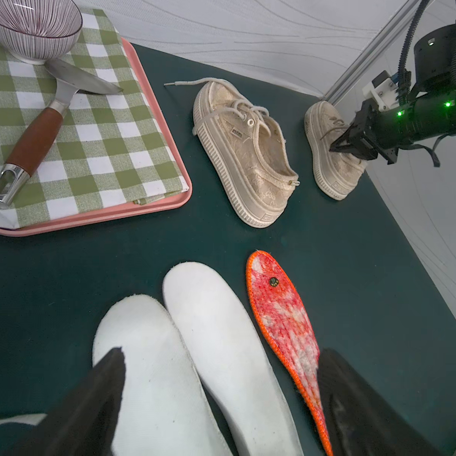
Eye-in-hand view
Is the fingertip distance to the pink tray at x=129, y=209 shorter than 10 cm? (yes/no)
No
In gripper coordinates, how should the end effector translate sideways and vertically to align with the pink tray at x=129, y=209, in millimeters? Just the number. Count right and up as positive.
[-106, -26]
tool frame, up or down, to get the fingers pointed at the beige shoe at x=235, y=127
up
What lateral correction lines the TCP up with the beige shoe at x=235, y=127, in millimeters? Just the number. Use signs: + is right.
15
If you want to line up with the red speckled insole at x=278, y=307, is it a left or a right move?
right
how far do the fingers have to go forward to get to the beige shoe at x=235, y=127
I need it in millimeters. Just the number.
308
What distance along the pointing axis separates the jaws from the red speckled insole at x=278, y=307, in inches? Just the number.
6.9
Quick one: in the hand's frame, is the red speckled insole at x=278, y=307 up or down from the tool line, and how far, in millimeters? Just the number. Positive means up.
-139
